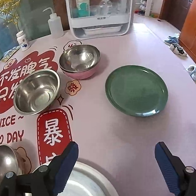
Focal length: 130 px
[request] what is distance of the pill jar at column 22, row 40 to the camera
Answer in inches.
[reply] 19.1 in
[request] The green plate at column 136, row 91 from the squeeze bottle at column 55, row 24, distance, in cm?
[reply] 47.1 cm
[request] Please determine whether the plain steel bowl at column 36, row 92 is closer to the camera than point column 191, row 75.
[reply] Yes
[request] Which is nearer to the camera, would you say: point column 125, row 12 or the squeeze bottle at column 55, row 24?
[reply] Point column 125, row 12
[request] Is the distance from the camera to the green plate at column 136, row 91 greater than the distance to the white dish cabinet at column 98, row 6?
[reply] No
